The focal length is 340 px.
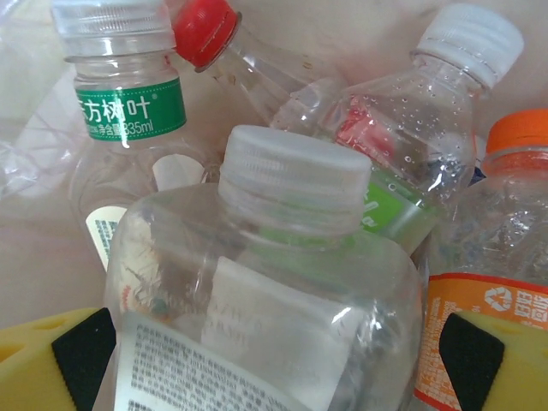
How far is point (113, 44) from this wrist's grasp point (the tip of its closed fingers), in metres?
0.110

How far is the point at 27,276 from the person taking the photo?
15.0 cm

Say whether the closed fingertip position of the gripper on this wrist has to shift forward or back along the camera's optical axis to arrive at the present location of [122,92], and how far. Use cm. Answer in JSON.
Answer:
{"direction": "forward", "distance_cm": 2.8}

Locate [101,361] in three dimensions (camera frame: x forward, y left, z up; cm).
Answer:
(9.0, 4.6, -4.2)

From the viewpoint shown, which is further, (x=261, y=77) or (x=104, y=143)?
(x=261, y=77)

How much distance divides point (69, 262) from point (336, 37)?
0.540ft

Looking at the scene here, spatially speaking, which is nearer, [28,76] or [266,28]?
[28,76]

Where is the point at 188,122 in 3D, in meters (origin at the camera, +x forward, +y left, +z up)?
(0.152, 0.038, 0.038)

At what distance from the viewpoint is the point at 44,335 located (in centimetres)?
7.4

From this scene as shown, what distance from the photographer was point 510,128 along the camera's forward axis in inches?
5.85

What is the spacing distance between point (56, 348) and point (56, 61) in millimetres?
110

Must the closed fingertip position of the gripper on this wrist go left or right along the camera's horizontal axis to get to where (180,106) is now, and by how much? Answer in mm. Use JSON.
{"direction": "left", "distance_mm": 40}

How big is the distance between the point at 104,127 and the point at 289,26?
0.088 meters

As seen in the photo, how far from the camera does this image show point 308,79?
0.171 meters

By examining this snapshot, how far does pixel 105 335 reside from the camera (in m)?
0.091

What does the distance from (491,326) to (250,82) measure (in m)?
0.137

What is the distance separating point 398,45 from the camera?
0.141 m

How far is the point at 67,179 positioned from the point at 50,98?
38 mm

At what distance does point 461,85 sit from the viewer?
141 millimetres

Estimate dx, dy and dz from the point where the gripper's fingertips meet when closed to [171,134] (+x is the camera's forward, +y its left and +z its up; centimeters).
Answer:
(4.7, 4.3, 6.3)

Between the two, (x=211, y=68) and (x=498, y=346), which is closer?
(x=498, y=346)

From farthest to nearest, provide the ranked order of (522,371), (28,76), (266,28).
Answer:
1. (266,28)
2. (28,76)
3. (522,371)

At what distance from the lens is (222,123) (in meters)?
0.163

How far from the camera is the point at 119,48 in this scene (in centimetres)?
12.0

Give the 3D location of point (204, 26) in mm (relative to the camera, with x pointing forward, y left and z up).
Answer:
(136, 28, 73)

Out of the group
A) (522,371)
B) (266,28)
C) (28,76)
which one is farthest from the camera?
(266,28)

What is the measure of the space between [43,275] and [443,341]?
16.7 cm
